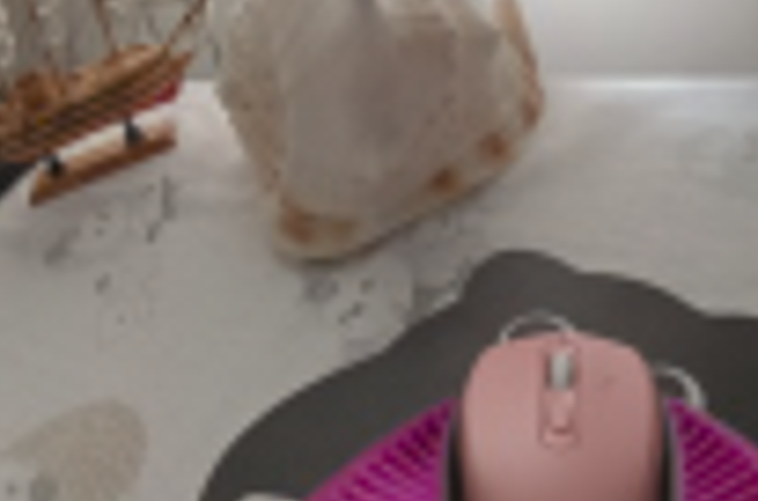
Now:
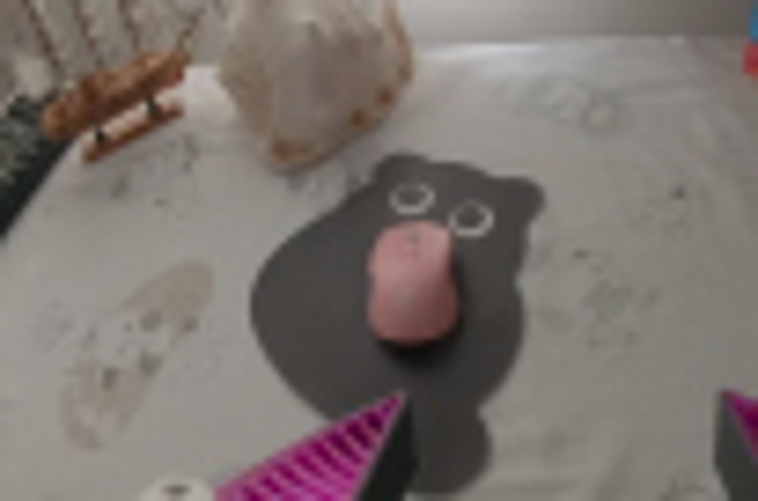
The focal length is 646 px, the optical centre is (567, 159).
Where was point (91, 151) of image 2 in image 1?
[43, 185]
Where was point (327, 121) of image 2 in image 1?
[384, 179]
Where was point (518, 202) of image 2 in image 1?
[753, 366]
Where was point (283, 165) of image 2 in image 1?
[301, 252]
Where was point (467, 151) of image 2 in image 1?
[642, 252]
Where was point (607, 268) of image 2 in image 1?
out of view
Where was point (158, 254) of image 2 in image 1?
[77, 376]
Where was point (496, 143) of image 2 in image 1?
[696, 241]
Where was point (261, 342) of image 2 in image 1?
out of view
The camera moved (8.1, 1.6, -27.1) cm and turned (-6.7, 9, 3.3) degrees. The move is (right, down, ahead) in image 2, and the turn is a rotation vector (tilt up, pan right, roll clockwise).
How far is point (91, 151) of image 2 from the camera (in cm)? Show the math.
In image 1: (43, 185)
Lens distortion: too large to triangulate
Depth by eye ~ 56.2 cm
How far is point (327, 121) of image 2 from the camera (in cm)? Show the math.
In image 1: (384, 179)
Lens distortion: too large to triangulate
Depth by eye ~ 56.4 cm
